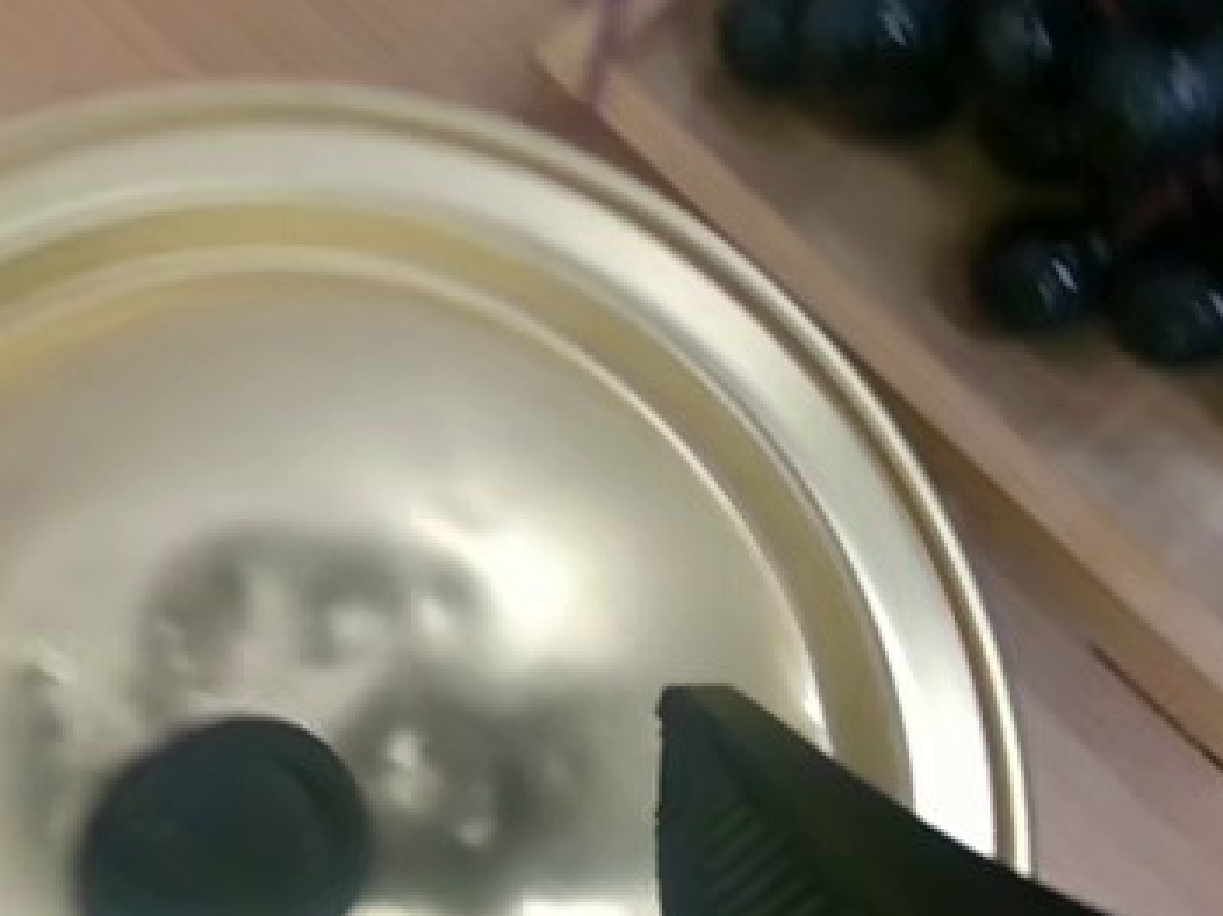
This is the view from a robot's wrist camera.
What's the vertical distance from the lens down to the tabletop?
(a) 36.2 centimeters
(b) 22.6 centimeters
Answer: b
